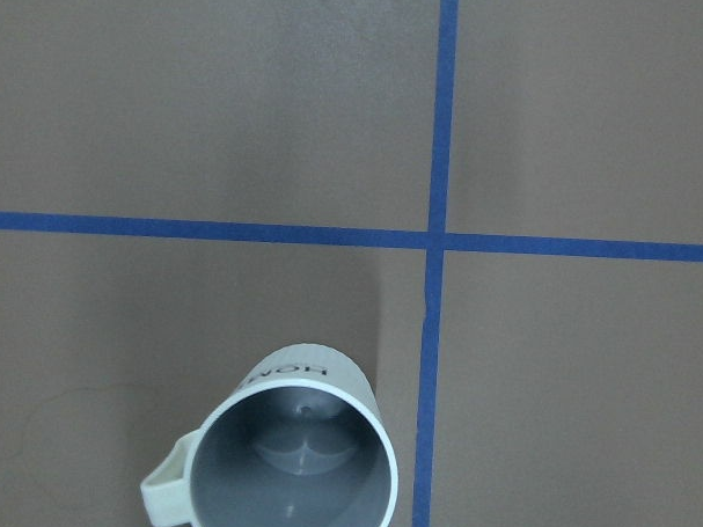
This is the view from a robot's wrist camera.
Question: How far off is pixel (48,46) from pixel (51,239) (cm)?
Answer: About 10.7 centimetres.

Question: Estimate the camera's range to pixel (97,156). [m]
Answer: About 0.301 metres.

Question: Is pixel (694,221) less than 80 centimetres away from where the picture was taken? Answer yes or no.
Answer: Yes.

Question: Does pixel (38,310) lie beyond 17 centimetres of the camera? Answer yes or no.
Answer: Yes.

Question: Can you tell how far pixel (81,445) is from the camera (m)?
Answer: About 0.306 metres.

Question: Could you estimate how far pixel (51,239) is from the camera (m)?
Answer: About 0.302 metres.

